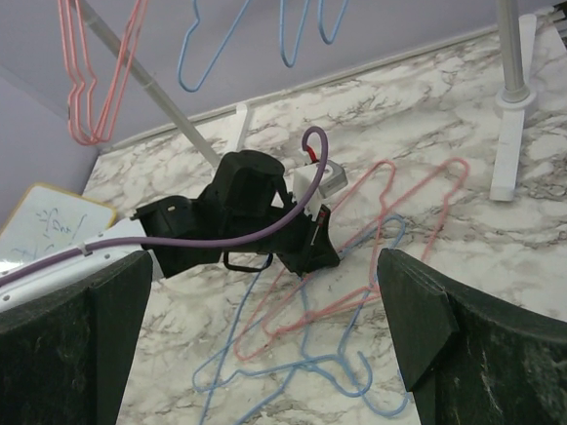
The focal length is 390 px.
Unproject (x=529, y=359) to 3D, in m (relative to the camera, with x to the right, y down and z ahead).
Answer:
(0.040, 0.024, 0.062)

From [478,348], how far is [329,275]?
52.0 centimetres

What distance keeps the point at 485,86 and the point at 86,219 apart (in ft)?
2.769

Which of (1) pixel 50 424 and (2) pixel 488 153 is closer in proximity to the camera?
(1) pixel 50 424

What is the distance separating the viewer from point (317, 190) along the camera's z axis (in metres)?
0.481

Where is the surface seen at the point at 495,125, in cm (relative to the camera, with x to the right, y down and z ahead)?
(33.2, -13.7, 59.8)

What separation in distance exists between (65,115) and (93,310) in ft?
3.648

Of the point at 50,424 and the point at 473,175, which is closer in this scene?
the point at 50,424

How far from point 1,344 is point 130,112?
40.78 inches

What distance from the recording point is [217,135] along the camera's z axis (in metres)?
0.902

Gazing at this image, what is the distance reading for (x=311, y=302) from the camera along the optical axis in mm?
580

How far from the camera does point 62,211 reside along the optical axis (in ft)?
2.812

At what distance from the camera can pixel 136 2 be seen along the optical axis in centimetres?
68.6

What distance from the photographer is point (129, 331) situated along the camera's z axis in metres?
0.125

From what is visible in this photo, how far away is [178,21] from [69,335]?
810mm

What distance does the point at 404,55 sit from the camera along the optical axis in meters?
0.765

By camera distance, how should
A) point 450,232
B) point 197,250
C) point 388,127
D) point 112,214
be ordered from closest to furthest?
1. point 197,250
2. point 450,232
3. point 388,127
4. point 112,214

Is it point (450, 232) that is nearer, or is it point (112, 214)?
point (450, 232)

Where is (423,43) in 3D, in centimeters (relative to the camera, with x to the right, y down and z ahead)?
(27.9, -33.8, 76.0)

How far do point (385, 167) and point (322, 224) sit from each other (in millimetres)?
211

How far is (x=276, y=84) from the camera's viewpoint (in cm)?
88.1

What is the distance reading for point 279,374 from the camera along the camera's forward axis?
0.546 m

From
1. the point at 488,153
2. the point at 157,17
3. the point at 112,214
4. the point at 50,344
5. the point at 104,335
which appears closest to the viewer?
the point at 50,344
